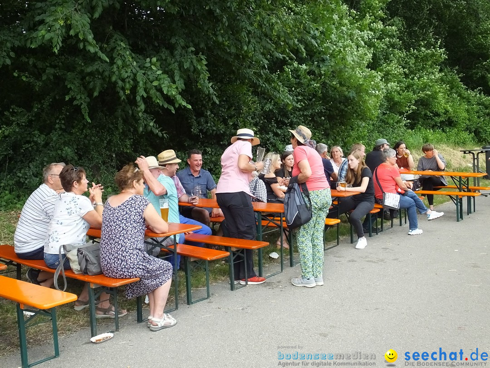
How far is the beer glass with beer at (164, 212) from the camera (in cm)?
516.8
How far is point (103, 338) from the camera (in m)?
4.176
